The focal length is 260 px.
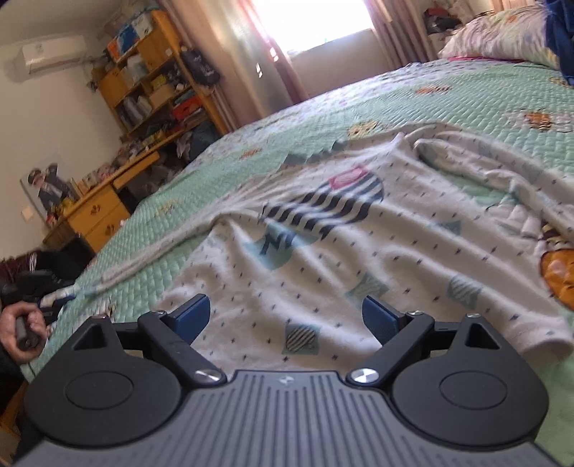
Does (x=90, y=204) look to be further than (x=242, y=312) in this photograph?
Yes

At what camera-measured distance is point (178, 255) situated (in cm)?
39.7

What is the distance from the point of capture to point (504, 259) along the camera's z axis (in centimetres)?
13.7

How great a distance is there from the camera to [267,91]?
7.126 ft

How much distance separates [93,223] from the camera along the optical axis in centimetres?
131.8

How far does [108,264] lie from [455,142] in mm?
776

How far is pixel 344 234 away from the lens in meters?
0.242

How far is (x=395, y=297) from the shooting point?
0.164m

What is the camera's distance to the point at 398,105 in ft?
1.856

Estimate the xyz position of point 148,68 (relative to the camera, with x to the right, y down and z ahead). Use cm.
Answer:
(-126.3, -150.8, 186.1)

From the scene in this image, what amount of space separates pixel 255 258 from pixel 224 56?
2.393 m

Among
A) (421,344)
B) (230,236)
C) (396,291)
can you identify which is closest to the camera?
(421,344)

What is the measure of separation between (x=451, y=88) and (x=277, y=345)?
2.425 feet

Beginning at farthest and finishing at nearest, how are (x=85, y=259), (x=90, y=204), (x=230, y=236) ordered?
(x=90, y=204) > (x=85, y=259) > (x=230, y=236)

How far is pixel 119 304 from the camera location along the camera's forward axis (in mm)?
356

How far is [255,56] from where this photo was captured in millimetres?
2013

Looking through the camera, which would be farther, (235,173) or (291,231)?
(235,173)

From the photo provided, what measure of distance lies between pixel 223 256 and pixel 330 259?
14.2cm

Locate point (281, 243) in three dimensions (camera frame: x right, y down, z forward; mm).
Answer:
(-6, 10, 276)

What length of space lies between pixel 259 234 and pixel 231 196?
216 mm

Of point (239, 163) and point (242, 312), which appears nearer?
point (242, 312)

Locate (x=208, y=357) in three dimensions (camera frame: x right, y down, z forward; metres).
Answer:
(-0.063, 0.099, 0.193)

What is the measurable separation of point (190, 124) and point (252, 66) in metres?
0.765
